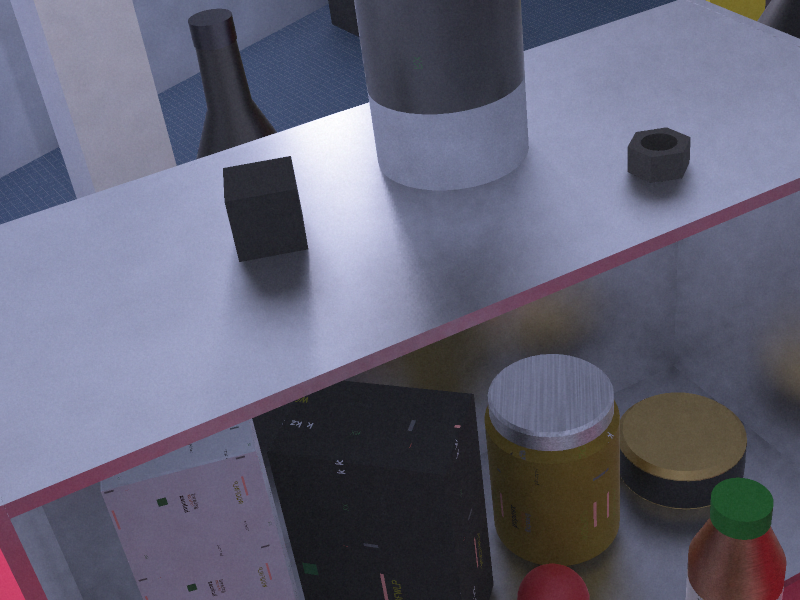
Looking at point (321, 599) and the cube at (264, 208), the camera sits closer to the cube at (264, 208).
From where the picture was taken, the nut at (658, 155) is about 49.5 cm away.
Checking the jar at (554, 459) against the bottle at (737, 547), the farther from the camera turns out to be the jar.
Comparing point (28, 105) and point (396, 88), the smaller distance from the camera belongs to point (396, 88).
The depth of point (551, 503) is 65.7 cm.
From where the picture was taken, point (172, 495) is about 46.3 cm away.
